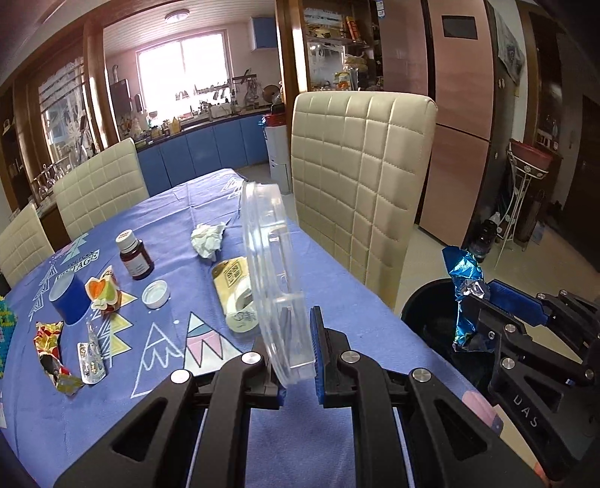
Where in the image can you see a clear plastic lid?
(272, 278)

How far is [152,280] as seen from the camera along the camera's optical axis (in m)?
0.28

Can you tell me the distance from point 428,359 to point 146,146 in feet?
10.80

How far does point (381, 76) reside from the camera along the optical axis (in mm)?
1585

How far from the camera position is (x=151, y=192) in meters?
2.57

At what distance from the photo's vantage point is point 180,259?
1.029 feet

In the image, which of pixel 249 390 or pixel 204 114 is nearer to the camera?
pixel 249 390

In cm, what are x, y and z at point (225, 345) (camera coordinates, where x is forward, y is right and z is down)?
(20.3, -7.2, 8.7)

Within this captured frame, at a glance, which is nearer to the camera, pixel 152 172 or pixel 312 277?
pixel 312 277

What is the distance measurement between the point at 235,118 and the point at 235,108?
0.41m

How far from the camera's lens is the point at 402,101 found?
0.28 meters

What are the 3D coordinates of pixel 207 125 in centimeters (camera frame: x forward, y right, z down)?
(252.7, -121.4, -170.6)

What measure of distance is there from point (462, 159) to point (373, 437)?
147.1cm

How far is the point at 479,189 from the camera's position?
992 millimetres

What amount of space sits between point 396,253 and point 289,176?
76.63 inches

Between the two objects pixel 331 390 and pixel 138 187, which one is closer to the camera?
pixel 331 390

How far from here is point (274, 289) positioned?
0.247 feet

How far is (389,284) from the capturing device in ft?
1.55
